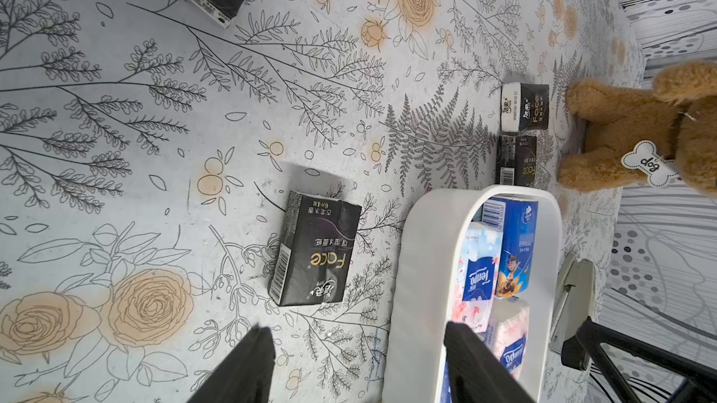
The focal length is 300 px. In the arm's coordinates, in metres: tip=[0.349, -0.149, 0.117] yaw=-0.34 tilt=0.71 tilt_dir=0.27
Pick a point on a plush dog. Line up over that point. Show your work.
Plush dog: pixel (700, 129)
Going straight down, the gripper lands at: (252, 244)
Offset right in the image ~ 0.432 m
Offset up in the image ~ 0.072 m
Image right, in the arm's axes = (cos(yaw), sin(yaw)) = (cos(-0.34), sin(-0.34)) = (0.943, -0.333)
Image up, in the arm's axes = (-sin(yaw), cos(yaw)) = (0.333, 0.943)
Move = offset right * image right + offset up * image up = 0.432 * (0.943, -0.333) + 0.072 * (0.333, 0.943) = (0.431, -0.076) m
New position = tip + move = (0.349, -0.149) + (0.431, -0.076) = (0.780, -0.225) m
Length of the move = sqrt(0.431**2 + (-0.076)**2) = 0.438 m
Already lined up (within 0.02 m)? 0.438 >= 0.02, so no
